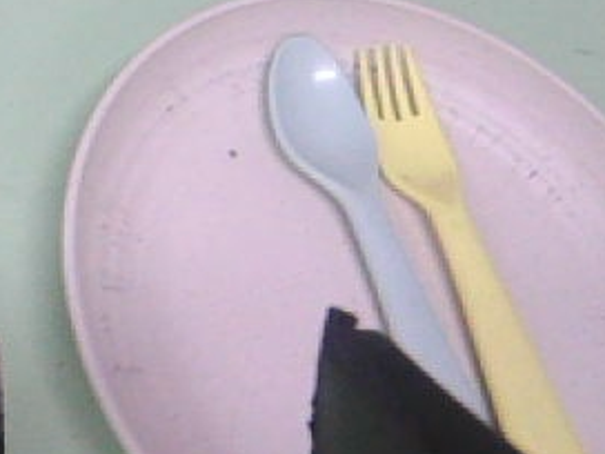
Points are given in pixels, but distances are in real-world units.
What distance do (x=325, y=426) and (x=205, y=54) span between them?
0.221 meters

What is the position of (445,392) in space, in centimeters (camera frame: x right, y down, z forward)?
(1.3, 1.5, 10.5)

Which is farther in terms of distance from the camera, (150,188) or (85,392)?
(150,188)

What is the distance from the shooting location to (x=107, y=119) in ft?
0.956

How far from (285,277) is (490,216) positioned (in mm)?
78

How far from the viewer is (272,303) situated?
311 millimetres

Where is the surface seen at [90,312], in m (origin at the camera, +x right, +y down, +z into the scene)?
(-0.053, 0.021, 0.269)

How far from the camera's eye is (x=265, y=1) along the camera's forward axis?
0.333 metres

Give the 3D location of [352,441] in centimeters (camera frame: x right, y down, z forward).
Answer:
(0.5, 2.1, 10.9)

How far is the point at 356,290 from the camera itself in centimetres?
32.3

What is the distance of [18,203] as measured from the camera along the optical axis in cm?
29.5

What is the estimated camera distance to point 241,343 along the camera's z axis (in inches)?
11.86

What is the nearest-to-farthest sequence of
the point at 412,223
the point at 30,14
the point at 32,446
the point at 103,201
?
1. the point at 32,446
2. the point at 103,201
3. the point at 30,14
4. the point at 412,223

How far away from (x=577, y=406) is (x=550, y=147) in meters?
0.082

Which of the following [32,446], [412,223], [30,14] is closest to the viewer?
[32,446]

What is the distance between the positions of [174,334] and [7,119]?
0.258 ft

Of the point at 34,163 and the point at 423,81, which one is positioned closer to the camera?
the point at 34,163

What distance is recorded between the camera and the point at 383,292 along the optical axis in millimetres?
320

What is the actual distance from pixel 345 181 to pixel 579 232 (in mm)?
82

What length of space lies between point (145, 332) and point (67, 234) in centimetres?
3.9

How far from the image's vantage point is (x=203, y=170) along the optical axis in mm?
320

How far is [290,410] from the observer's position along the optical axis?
0.977 feet

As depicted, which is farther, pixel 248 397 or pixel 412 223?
pixel 412 223
